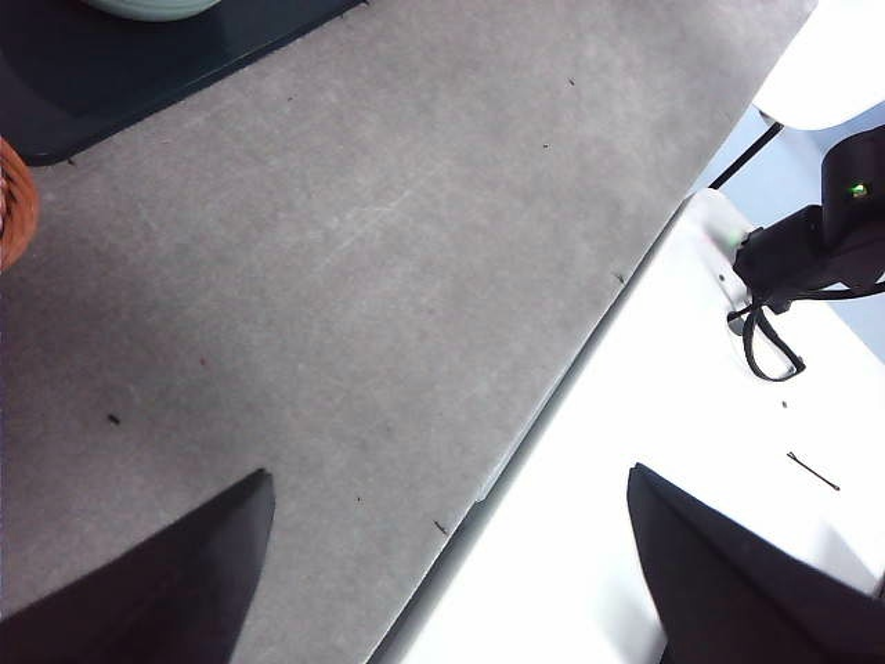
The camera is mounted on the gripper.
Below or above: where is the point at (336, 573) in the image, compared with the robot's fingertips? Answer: below
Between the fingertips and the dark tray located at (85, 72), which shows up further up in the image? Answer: the dark tray located at (85, 72)
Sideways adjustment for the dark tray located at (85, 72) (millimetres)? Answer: left: 178mm
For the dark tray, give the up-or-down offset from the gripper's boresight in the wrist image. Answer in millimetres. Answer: up: 82mm
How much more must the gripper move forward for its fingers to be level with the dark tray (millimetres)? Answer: ~222mm
